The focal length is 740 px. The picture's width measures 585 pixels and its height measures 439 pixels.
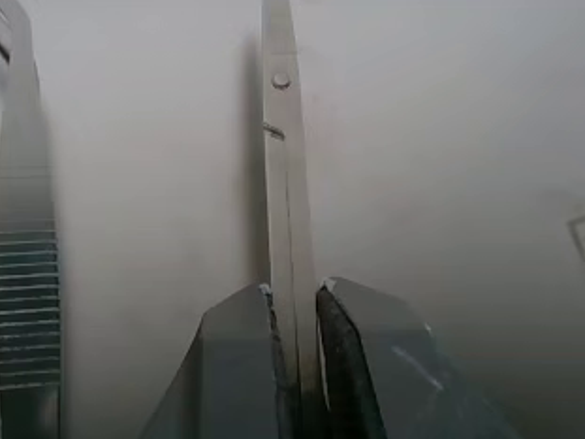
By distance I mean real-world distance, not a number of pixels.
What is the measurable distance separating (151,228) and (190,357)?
38 millimetres

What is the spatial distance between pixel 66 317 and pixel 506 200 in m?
0.072

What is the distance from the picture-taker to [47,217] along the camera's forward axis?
0.354 ft

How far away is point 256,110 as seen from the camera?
4.78 inches

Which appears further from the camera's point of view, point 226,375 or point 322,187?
point 322,187

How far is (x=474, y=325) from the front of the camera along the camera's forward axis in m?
0.114

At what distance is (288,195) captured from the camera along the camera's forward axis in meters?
0.104

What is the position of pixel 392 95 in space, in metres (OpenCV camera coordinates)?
(0.017, -0.021, 0.132)

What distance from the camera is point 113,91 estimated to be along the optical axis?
0.121 metres

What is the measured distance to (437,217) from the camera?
120mm

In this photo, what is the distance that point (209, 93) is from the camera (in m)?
0.123

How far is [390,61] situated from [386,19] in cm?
1.0

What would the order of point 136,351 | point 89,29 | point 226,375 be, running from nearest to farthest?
point 226,375
point 136,351
point 89,29

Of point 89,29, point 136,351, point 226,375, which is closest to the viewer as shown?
point 226,375

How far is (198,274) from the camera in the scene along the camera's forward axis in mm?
109

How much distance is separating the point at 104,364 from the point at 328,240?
38 millimetres

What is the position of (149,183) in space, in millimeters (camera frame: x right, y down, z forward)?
(-22, -5, 114)

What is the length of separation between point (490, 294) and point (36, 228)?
69mm

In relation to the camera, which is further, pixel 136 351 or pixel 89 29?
pixel 89 29

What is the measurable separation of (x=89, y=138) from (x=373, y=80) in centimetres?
5.0

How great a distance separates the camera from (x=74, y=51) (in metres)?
0.123

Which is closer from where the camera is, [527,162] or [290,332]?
[290,332]

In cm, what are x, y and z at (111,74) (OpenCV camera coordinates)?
(-3.0, -2.4, 12.2)
